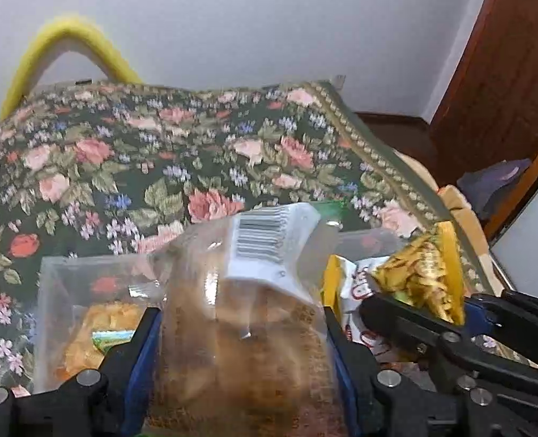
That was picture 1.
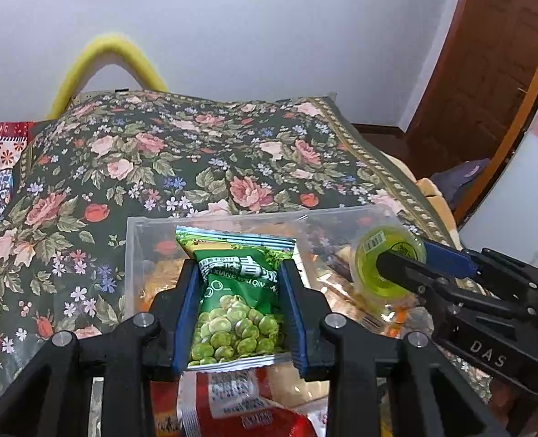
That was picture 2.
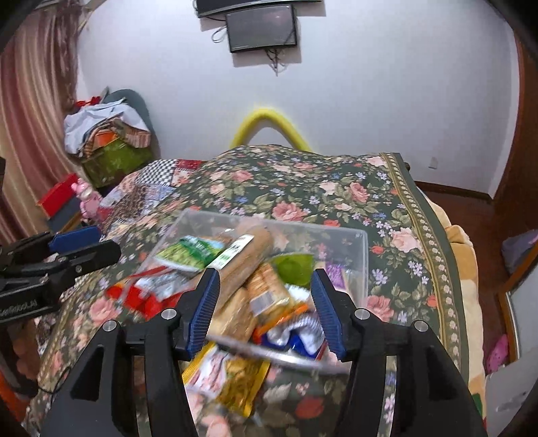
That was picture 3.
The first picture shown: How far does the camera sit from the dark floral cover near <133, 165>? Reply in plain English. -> Somewhere near 0.318 meters.
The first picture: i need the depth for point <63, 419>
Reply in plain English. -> Estimated at 0.052 meters.
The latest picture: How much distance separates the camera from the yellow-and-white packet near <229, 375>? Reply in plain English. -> It's about 0.159 meters away.
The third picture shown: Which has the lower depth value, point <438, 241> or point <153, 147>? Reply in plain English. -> The nearer one is point <438, 241>.
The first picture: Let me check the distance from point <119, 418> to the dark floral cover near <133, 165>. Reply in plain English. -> Somewhere around 0.297 meters.
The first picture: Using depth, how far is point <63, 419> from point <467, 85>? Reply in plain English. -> I get 2.238 meters.
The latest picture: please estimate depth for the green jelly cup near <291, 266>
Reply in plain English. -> The depth is 0.233 meters.
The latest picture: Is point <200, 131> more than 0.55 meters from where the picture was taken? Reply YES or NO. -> YES
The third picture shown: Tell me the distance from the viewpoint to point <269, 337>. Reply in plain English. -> Roughly 0.190 meters from the viewpoint.
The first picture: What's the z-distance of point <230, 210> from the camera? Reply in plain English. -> Around 0.324 meters.
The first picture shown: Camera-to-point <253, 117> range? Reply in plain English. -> Roughly 0.479 meters.
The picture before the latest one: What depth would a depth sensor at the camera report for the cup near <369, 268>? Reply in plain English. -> Roughly 0.179 meters from the viewpoint.
